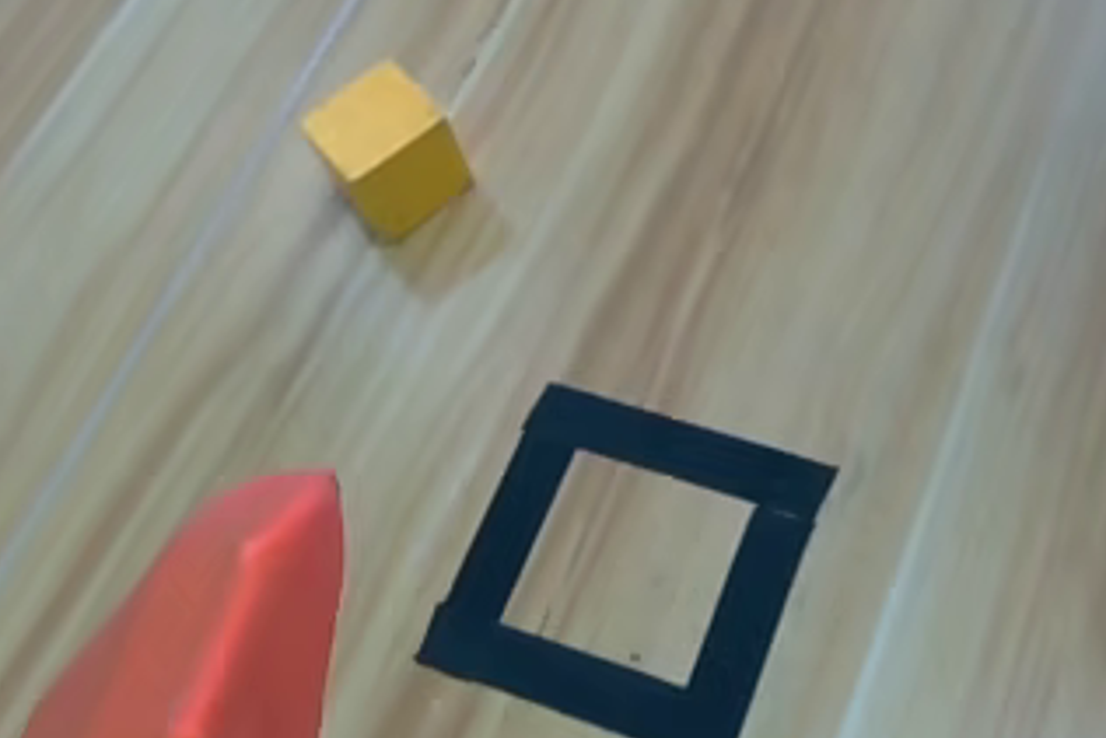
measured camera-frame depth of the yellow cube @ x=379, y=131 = 47.4 cm
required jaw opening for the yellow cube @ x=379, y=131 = 4.2 cm
